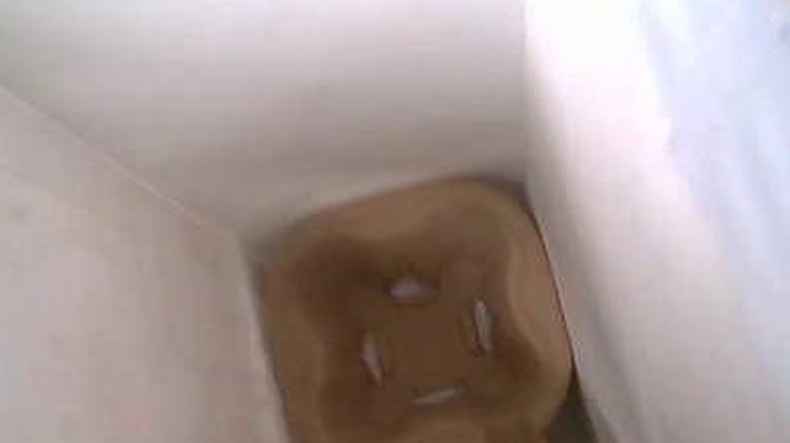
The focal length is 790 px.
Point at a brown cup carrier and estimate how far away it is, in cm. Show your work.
Position in the image: (417, 330)
Edge pixels: (296, 435), (571, 361)
Size in pixels = √((571 - 296)² + (435 - 361)²) = 285 px
Real size ≈ 10.5 cm
Distance from the camera = focal length · real size / size in pixels = 790 · 10.5 / 285 = 29.1 cm
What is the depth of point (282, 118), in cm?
20.4
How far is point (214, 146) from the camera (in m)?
0.210
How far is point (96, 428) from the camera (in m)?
0.169
